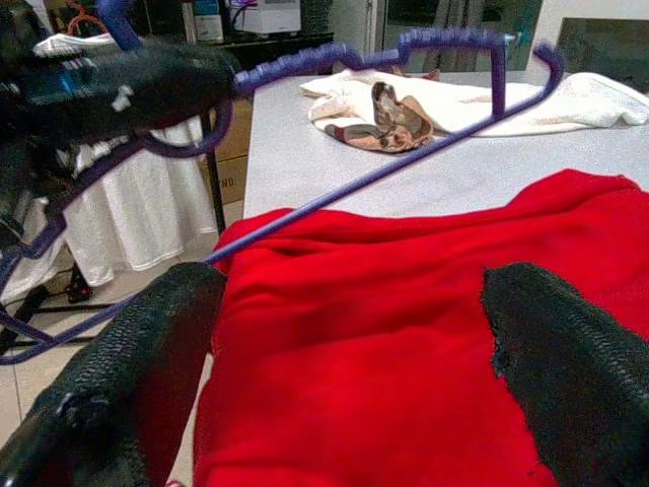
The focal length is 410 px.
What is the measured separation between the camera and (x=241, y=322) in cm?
23.0

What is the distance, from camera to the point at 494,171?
41.7cm

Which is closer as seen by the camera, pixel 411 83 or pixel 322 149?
pixel 322 149

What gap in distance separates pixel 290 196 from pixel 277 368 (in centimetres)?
19.5

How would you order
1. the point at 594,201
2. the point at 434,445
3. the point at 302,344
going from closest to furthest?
1. the point at 434,445
2. the point at 302,344
3. the point at 594,201

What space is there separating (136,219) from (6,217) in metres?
0.935

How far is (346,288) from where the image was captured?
0.242 meters

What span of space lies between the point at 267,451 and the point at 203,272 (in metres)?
0.104

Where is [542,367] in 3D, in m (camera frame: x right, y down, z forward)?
(0.041, 0.024, 0.076)

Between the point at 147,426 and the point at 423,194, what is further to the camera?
the point at 423,194

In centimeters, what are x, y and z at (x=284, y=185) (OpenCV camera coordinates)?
(-3.7, -5.1, 38.6)

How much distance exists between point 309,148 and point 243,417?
1.141 ft

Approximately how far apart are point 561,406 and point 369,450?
0.348ft

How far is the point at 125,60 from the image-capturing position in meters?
0.139

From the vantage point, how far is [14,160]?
139 millimetres

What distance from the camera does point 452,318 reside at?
0.215 meters

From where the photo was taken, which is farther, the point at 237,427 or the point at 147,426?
the point at 237,427

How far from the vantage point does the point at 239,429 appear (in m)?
0.173

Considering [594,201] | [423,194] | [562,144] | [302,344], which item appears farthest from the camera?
[562,144]

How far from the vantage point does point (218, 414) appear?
183 mm

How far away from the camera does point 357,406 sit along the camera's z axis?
175 mm

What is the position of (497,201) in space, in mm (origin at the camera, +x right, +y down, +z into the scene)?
(154, -33, 360)

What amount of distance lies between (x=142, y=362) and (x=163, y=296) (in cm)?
1.6
